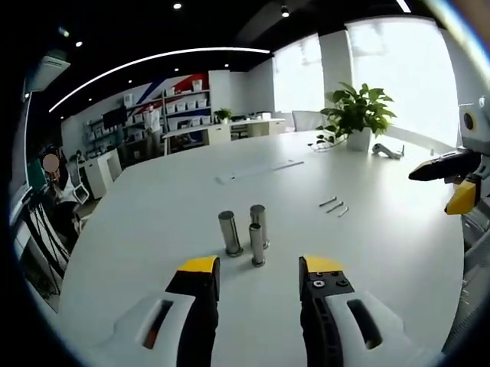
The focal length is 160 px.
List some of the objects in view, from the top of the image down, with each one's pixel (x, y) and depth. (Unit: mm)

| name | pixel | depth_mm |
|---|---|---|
| white storage bin | [197, 84] | 4139 |
| white storage bin | [181, 107] | 4163 |
| white storage bin | [171, 108] | 4060 |
| green potted plant | [354, 115] | 603 |
| green potted plant | [223, 115] | 2995 |
| gray office chair | [303, 121] | 1586 |
| white desk | [213, 134] | 2697 |
| metal cylinder | [257, 211] | 193 |
| metal cylinder | [256, 242] | 174 |
| metal cylinder | [233, 248] | 202 |

